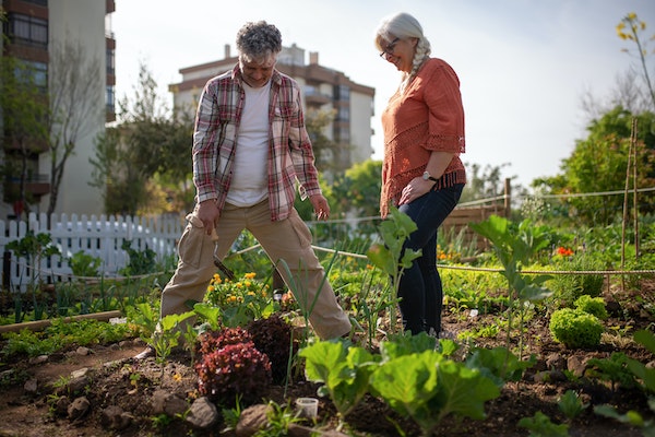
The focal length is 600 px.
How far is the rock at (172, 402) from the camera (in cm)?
198.1
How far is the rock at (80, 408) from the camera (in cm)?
219.7
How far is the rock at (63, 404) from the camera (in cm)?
226.6
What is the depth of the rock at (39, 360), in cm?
294.5
